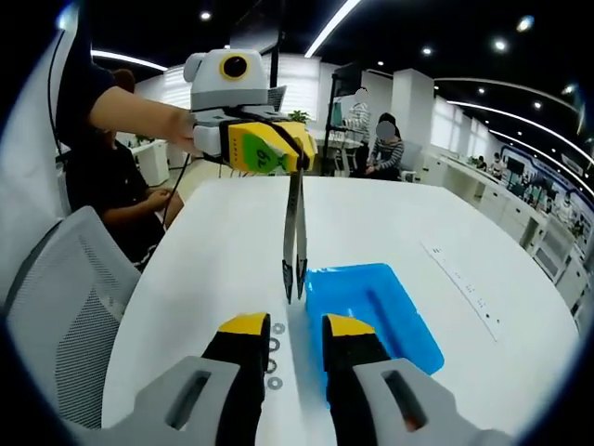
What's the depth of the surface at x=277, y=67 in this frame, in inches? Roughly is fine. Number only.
27
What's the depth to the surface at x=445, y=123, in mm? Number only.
3421
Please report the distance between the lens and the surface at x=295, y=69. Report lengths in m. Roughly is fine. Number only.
3.12
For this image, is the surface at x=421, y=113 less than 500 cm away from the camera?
yes
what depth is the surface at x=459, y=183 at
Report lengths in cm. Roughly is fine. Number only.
225
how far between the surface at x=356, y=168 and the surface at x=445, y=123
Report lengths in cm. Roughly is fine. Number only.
384
